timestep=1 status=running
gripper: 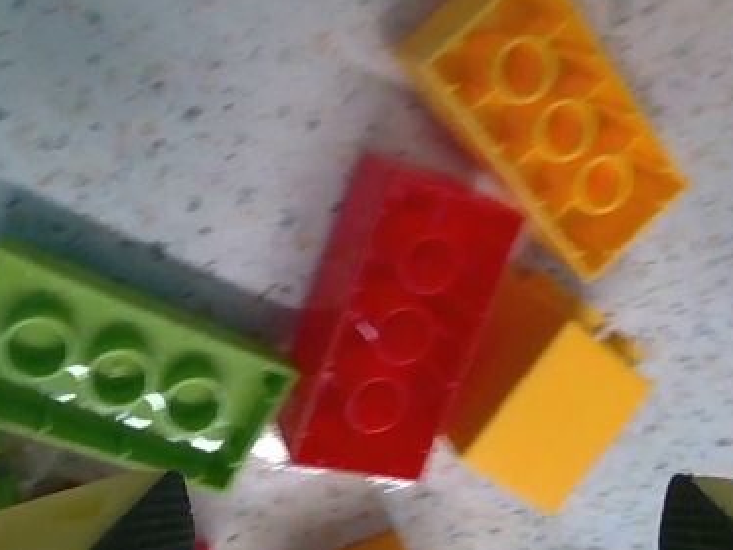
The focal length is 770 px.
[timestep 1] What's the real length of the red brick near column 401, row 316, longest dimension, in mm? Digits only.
65
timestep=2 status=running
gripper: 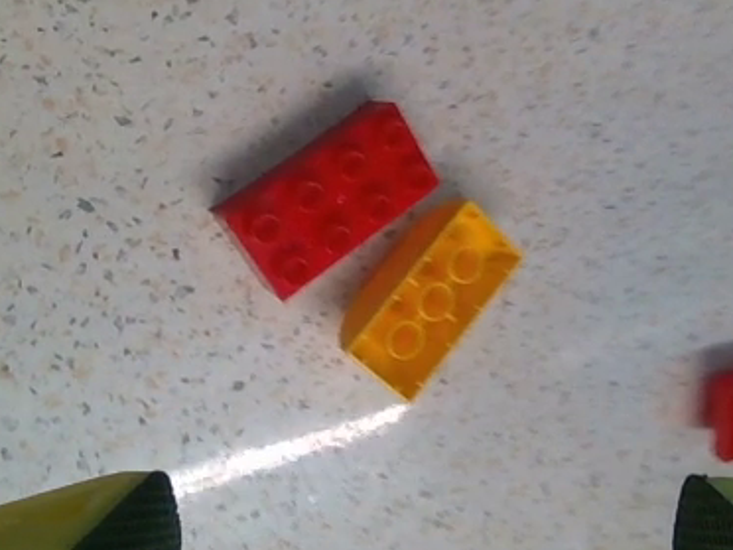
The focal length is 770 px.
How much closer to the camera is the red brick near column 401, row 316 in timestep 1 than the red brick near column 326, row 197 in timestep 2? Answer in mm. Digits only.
73
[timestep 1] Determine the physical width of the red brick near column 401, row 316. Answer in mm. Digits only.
37
